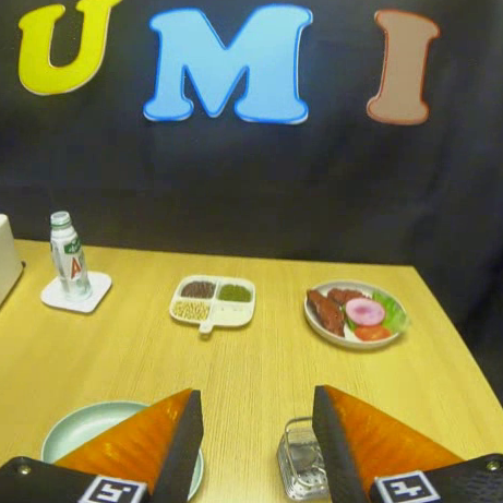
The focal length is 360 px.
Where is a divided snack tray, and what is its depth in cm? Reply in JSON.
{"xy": [210, 308], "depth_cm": 67.6}
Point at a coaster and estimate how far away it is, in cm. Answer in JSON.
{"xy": [54, 297], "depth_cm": 66.9}
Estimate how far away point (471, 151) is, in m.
0.692
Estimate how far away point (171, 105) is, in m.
0.706
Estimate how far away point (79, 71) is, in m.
0.663
